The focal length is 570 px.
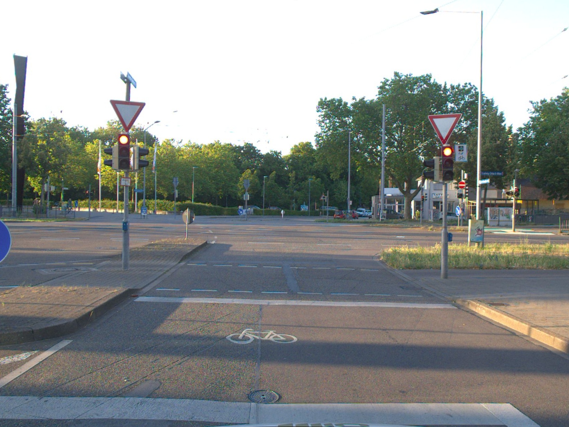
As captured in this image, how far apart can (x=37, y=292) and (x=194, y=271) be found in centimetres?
501

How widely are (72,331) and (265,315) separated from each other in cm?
282

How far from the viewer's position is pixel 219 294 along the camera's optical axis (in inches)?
424

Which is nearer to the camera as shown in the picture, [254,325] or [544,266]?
[254,325]

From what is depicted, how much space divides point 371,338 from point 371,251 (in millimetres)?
15010

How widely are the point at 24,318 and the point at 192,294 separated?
357 centimetres

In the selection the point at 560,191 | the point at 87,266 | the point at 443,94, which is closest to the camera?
the point at 87,266

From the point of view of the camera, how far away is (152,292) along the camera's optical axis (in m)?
10.9

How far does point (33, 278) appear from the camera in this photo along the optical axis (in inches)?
494

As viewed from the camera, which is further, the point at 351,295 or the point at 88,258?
the point at 88,258

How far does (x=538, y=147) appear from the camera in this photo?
67509mm

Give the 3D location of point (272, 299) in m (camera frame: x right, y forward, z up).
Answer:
(-0.22, 10.38, -1.48)

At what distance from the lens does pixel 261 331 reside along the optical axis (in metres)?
7.49

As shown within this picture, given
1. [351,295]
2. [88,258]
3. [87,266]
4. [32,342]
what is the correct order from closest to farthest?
[32,342] → [351,295] → [87,266] → [88,258]

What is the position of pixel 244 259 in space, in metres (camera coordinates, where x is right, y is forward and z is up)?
(-1.19, 17.36, -1.34)

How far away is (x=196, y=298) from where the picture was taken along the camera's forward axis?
33.5 ft

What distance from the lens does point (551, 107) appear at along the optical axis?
6960cm

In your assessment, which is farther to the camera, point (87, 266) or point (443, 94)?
point (443, 94)

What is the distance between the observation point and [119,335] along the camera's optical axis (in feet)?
23.2

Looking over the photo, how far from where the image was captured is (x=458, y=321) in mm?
8566

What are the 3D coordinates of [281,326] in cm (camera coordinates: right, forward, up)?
(-3, 788, -148)

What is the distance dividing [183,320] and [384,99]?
57.8 m

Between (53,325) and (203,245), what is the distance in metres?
14.8
